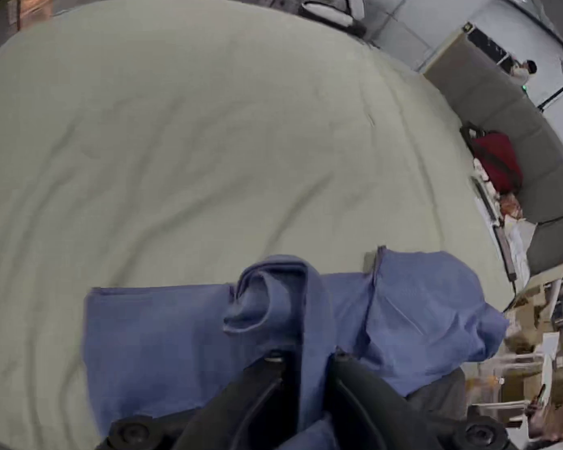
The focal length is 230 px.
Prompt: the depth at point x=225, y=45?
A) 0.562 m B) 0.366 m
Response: B

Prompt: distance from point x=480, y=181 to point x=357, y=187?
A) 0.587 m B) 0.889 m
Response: A

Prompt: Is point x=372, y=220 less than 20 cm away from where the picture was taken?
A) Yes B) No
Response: B

